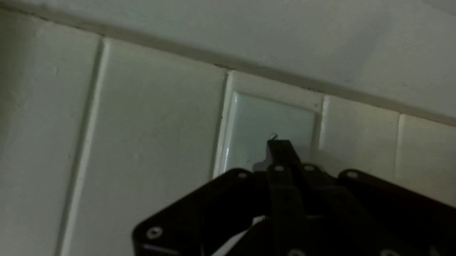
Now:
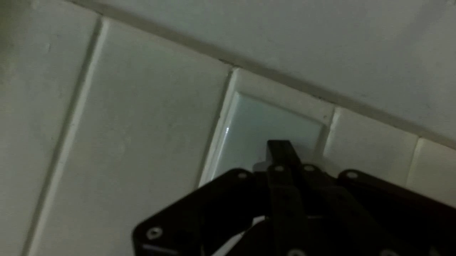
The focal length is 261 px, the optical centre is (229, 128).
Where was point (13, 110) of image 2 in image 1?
[28, 135]
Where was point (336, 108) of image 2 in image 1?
[324, 96]
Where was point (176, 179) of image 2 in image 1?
[190, 180]
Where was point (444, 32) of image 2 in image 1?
[405, 18]
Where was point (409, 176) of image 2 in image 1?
[397, 150]
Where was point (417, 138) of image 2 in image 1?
[399, 114]
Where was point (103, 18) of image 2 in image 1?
[104, 39]
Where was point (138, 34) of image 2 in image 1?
[138, 49]
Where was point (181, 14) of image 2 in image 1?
[178, 26]
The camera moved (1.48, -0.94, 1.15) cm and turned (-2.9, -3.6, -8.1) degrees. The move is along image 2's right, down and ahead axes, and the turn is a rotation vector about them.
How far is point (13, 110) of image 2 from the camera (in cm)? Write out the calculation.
In image 1: (28, 135)
Lens distortion: small
Without the rotation = (28, 135) rotated by (2.9, 3.6, 8.1) degrees = (54, 96)
Shift in x = 54 − 13 = 41 px
Pixels from centre = 54 − 229 = -175 px
Depth = (focal length × move right − pixels from centre × move ahead) ÷ shift = (261 × 1.48 − (-175) × 1.15) ÷ 41 = (386.28 − (-201.25)) ÷ 41 = 587.53 ÷ 41 = 14.3 cm
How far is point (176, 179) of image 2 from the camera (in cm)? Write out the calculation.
In image 1: (190, 180)
Lens distortion: small
Without the rotation = (190, 180) rotated by (2.9, 3.6, 8.1) degrees = (201, 161)
Shift in x = 201 − 176 = 25 px
Pixels from centre = 201 − 229 = -28 px
Depth = (focal length × move right − pixels from centre × move ahead) ÷ shift = (261 × 1.48 − (-28) × 1.15) ÷ 25 = (386.28 − (-32.2)) ÷ 25 = 418.48 ÷ 25 = 16.7 cm
